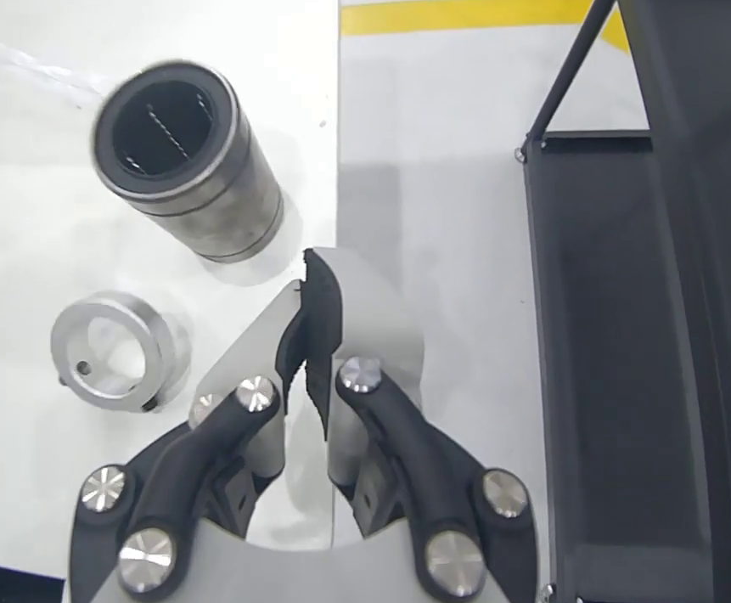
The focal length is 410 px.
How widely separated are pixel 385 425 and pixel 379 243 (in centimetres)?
75.9

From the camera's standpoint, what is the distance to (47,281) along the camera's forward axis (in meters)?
0.18

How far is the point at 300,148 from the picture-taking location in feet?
0.62

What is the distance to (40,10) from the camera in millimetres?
215

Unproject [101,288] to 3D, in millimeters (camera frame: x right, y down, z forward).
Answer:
(-127, -6, 180)

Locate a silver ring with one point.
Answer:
(120, 352)

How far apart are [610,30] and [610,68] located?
0.11 metres

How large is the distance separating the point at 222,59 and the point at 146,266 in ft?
0.38

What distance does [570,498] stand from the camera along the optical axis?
0.67 metres

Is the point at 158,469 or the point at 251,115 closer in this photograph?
the point at 158,469

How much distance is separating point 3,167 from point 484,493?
0.27m

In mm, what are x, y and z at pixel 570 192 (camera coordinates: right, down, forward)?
(377, -202, 782)

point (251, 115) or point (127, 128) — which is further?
point (251, 115)

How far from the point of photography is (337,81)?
7.72 inches

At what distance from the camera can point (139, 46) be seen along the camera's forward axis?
205 millimetres

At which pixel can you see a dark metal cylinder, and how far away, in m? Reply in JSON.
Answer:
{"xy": [188, 164], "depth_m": 0.115}

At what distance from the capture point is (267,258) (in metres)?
0.18

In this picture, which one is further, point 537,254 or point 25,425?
point 537,254

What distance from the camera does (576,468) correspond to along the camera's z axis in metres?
0.68
